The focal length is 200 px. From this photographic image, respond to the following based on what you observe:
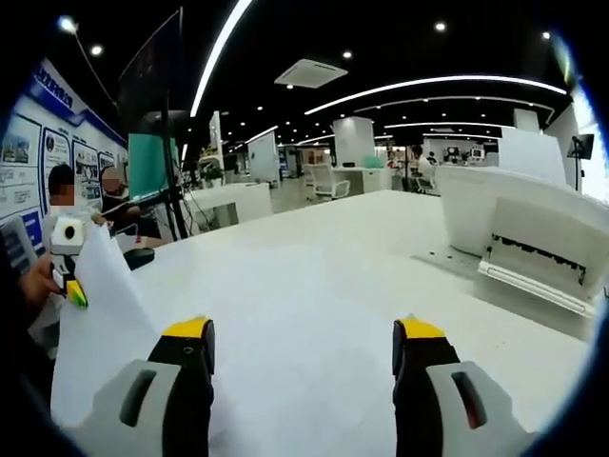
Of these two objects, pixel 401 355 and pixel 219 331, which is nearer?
pixel 401 355

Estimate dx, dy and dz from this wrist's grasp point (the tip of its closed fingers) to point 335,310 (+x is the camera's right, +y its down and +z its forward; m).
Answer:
(0.023, 0.031, 0.076)

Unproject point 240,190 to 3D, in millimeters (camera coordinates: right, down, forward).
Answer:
(-619, -396, 1868)

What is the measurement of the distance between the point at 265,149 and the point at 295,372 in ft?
8.436

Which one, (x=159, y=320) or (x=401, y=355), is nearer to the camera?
(x=401, y=355)

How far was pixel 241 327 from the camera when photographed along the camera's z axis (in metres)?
0.186

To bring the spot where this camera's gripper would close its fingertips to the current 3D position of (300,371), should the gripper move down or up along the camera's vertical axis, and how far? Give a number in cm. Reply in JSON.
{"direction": "down", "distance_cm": 5.8}

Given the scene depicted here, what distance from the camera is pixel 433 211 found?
527 millimetres

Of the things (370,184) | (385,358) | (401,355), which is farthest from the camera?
(370,184)

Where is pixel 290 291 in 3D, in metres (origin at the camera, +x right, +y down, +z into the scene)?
(-0.016, 0.076, 0.245)

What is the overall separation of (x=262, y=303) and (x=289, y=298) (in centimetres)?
3.4

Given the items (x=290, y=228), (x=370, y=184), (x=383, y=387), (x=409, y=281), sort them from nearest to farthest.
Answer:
(x=383, y=387), (x=409, y=281), (x=290, y=228), (x=370, y=184)

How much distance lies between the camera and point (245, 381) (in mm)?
124

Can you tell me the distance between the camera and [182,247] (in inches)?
17.03

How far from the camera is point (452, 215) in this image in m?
0.254

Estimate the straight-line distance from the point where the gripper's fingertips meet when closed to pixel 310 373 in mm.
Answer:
58

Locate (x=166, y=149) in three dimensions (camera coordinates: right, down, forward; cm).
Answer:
(-57.3, -34.3, 64.0)

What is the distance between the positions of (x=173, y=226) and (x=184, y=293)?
1438 mm

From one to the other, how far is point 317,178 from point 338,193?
1.781ft

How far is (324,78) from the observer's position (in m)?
2.688

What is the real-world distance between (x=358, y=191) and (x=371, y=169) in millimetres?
585

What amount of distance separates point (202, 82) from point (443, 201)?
3.563 meters

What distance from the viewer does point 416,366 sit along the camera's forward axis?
0.059 metres

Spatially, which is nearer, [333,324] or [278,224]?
[333,324]

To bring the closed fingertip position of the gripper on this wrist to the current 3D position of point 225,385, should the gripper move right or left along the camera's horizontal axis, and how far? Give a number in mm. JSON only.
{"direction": "left", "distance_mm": 74}

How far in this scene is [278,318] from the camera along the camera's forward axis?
0.200m

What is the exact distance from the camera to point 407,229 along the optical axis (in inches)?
15.93
